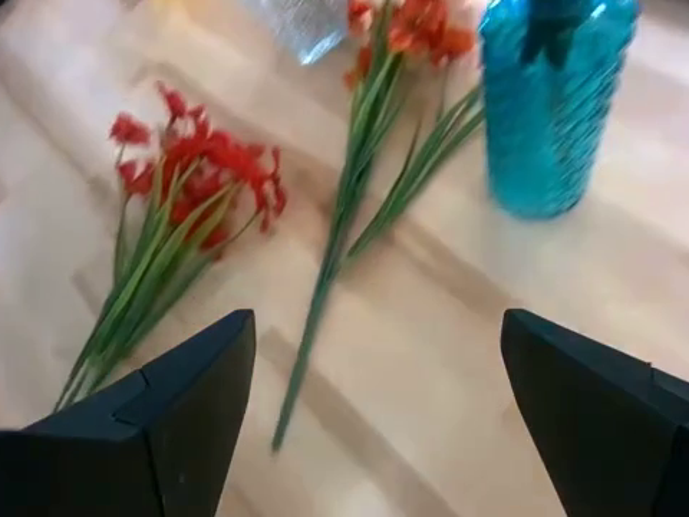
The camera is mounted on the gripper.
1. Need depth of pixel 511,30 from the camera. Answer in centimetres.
about 17.3 centimetres
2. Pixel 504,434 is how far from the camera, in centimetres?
about 22.0 centimetres
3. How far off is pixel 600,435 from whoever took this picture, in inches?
about 2.9 inches
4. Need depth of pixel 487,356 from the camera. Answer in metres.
about 0.236 metres
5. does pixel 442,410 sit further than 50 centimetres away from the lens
no
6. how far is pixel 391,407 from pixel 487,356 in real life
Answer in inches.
about 2.2 inches
